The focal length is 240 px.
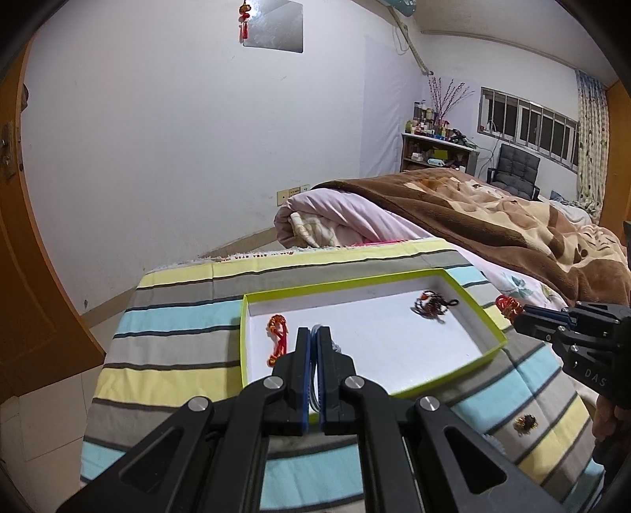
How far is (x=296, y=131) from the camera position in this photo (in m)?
1.250

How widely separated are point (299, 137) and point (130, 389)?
143.5 centimetres

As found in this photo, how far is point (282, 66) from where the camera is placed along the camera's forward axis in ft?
3.150

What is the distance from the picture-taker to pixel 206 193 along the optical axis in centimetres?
107.1

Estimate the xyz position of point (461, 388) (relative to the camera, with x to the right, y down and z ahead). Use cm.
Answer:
(15.4, 12.2, 19.4)

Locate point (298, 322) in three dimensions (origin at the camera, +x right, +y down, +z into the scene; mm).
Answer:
(-15, 60, 274)

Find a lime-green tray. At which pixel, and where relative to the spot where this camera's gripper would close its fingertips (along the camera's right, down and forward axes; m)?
(343, 284), offset (0.039, -0.018, 0.163)

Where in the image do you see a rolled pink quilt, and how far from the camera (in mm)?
(335, 221), 627 mm

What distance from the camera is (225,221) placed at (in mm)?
1222

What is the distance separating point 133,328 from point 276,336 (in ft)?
0.646

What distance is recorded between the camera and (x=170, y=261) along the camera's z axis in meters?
1.084

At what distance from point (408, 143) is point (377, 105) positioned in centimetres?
63.2

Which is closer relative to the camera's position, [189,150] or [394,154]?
[189,150]

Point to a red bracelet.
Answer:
[277, 336]

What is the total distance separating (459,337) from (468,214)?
570 mm

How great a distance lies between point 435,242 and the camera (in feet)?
1.438

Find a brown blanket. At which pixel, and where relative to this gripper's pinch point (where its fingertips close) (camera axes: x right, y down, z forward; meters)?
[493,221], offset (0.591, -0.195, 0.485)

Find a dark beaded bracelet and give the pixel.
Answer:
[432, 306]

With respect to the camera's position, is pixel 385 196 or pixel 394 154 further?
pixel 394 154

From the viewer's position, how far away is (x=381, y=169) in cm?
198.7

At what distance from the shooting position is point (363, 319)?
0.280 metres

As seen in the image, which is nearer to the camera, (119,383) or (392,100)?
(119,383)
